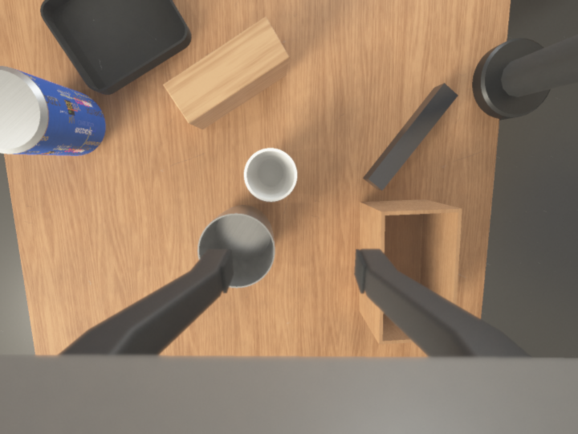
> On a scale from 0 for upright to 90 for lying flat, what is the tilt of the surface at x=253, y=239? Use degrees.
90°
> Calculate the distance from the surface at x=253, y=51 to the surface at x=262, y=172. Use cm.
13.8 centimeters
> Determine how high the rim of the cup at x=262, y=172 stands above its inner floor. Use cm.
6.7 centimeters
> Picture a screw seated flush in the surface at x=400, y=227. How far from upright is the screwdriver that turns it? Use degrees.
0°
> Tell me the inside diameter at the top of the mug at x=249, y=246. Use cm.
7.5 centimeters
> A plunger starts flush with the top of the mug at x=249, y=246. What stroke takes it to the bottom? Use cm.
8.3 centimeters
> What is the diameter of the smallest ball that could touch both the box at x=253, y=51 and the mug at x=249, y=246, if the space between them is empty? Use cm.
9.7 centimeters
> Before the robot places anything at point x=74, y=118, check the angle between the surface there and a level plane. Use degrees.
90°
